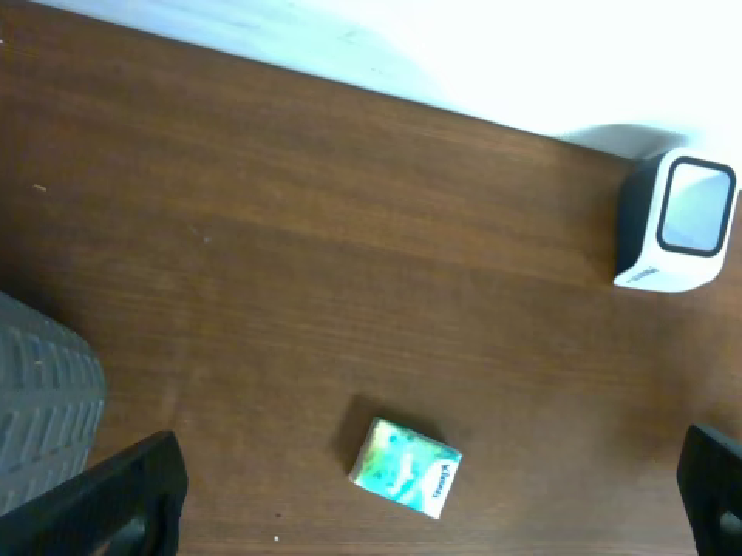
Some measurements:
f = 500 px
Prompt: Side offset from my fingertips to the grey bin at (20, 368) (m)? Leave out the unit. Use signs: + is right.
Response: -0.184

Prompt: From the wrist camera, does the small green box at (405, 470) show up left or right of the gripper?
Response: left

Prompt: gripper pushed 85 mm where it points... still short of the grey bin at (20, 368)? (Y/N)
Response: Y.

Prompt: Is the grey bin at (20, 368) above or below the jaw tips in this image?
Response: Above.

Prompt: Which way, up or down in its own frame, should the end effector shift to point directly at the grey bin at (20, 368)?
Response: down

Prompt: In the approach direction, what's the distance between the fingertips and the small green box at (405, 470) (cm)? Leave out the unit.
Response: 21.2

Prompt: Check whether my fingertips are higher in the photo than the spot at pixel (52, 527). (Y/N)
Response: Y.

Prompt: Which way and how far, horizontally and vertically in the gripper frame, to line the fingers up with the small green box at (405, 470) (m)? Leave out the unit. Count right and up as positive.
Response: (-0.023, -0.231)

